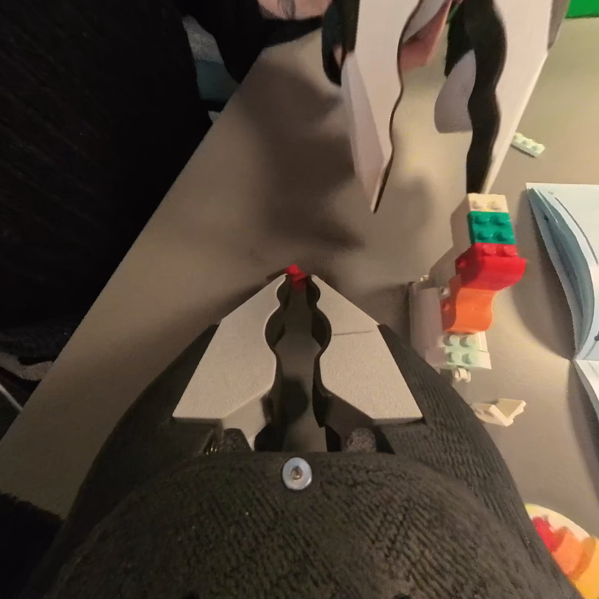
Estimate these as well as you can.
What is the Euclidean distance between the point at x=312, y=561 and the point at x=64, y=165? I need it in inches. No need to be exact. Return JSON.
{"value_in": 9}
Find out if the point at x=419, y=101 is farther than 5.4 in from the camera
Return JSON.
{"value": true}
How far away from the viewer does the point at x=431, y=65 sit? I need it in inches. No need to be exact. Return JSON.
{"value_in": 9}
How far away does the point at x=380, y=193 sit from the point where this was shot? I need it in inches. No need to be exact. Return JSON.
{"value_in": 5}
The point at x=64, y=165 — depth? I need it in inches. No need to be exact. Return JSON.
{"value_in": 6}
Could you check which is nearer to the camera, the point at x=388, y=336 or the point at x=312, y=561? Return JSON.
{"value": "point at x=312, y=561"}
